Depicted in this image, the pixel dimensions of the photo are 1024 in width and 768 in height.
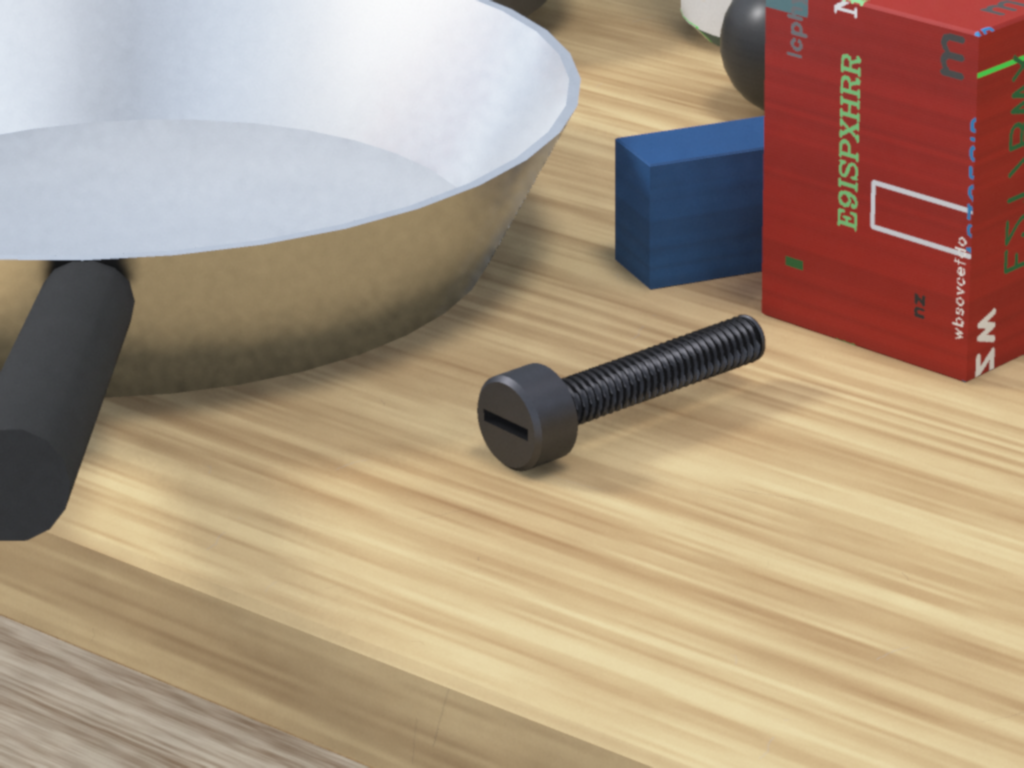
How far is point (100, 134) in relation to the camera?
106.2 centimetres

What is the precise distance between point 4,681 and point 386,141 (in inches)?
70.88

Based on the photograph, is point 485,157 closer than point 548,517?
No

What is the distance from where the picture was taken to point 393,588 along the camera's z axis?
805mm

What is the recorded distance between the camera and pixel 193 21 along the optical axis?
1.075 meters

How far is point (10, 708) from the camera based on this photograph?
2752 mm

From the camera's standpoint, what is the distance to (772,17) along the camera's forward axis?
91.0 centimetres

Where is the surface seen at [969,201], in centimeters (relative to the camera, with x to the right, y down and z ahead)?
(10.8, -4.3, 88.3)

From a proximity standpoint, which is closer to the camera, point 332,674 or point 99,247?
point 332,674

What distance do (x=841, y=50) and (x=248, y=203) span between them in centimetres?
18.9

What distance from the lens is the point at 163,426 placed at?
2.905ft

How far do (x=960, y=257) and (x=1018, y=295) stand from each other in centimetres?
2.5

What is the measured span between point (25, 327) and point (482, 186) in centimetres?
14.3

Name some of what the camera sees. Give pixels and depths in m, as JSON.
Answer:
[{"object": "block", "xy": [690, 203], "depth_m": 0.954}]

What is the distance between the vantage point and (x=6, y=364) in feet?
2.541

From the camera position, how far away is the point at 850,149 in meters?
0.905

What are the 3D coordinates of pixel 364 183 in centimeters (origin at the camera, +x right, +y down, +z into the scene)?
(-4.0, -5.5, 102.2)
